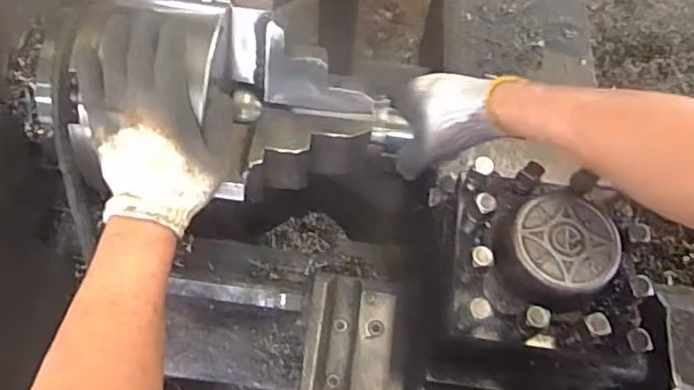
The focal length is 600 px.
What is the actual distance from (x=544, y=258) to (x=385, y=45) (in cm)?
151.5

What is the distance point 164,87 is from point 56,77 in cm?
11.1

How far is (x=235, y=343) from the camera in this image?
0.719 m

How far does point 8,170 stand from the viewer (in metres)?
0.533

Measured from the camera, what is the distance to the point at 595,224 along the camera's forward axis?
0.472 meters

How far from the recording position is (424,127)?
21.72 inches

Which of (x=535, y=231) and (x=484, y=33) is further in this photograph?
(x=484, y=33)

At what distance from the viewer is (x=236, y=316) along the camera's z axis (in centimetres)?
71.9

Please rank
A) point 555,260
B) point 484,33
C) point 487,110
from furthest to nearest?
point 484,33
point 487,110
point 555,260

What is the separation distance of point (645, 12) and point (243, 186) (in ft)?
5.139

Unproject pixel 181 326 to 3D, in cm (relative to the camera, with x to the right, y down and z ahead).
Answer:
(-20.3, 16.1, 72.2)

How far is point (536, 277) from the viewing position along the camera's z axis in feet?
1.488

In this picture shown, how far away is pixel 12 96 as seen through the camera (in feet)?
1.706

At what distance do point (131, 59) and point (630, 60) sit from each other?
1.521 metres

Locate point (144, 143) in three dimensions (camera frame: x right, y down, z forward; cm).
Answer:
(-16.3, -4.1, 47.8)

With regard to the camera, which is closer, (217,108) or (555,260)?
(555,260)

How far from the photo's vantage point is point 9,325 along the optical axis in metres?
0.595

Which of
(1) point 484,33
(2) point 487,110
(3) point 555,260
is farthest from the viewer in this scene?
(1) point 484,33

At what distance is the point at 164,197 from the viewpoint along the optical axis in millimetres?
490

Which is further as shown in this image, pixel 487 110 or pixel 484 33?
pixel 484 33

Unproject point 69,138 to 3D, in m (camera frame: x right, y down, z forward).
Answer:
(-0.245, -0.049, 0.523)

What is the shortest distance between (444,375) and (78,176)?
1.281 ft

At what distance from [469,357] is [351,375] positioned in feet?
0.450
